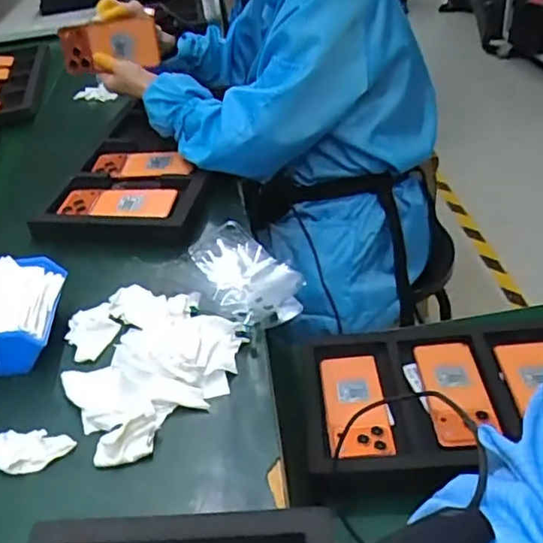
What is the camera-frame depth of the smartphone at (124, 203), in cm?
84.2
